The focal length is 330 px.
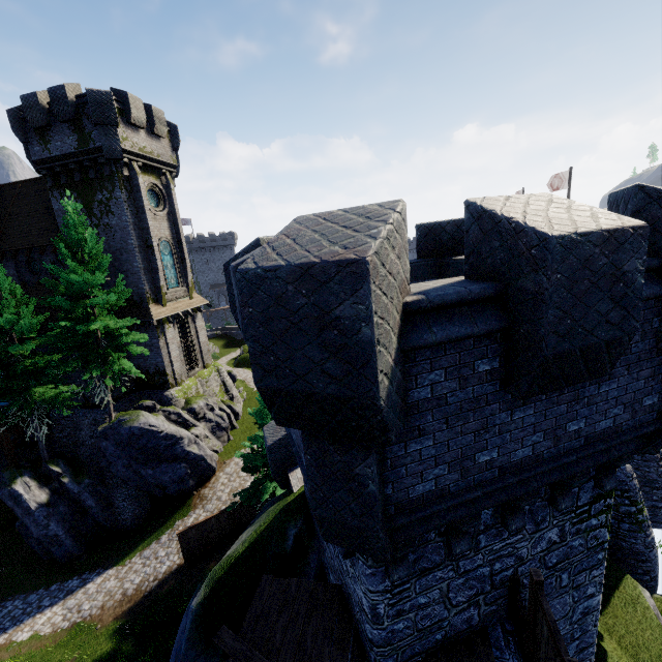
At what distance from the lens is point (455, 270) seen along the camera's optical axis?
8.47 meters

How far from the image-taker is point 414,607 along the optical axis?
495 cm

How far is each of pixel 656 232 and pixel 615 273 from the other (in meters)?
1.83

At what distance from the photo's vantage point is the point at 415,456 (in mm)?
3764

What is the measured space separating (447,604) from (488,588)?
80cm

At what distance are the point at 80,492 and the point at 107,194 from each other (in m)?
19.9

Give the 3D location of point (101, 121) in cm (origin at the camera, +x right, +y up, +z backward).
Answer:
(-1408, 1287, -2034)

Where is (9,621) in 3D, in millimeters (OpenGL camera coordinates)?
(-17238, -15573, -17766)

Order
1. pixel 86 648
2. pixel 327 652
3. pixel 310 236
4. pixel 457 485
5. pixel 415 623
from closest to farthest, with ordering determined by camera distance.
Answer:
pixel 310 236, pixel 457 485, pixel 415 623, pixel 327 652, pixel 86 648

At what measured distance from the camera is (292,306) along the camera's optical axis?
9.61 ft

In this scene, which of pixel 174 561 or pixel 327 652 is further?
pixel 174 561

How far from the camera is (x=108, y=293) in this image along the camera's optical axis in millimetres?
18781

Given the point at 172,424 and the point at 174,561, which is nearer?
the point at 174,561

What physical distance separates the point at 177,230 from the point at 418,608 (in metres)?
28.6

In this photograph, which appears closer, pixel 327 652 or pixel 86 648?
pixel 327 652

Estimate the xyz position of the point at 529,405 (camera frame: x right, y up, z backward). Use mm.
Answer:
(2494, -944, -4168)

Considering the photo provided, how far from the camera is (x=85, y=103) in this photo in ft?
67.0

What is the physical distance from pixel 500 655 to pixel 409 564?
8.64 ft

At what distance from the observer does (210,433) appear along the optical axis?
84.8ft

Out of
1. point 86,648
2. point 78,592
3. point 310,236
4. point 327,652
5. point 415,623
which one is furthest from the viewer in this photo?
point 78,592

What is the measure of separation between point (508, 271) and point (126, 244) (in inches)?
1017

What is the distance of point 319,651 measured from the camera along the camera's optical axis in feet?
18.0

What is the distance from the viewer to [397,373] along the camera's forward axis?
3246mm
